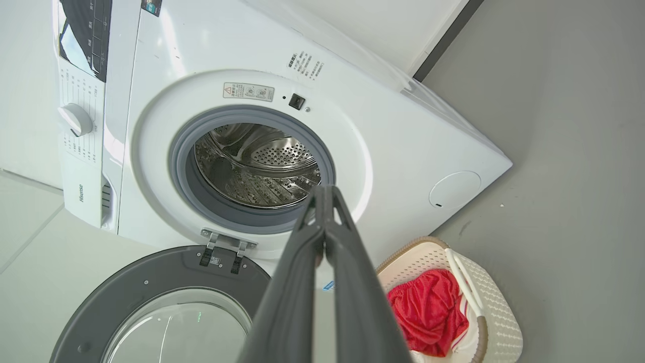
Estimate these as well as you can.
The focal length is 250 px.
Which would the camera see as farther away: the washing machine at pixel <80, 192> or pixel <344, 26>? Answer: Pixel <344, 26> is deeper.
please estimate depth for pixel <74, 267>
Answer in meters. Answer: I'd say 0.95 meters.
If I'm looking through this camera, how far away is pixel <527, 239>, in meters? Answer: 0.47 meters.
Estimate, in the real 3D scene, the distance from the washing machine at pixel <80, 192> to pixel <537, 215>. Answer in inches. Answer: 38 inches or so.
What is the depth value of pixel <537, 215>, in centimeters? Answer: Somewhere near 47 centimeters.
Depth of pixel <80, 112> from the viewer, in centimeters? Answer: About 41 centimeters.
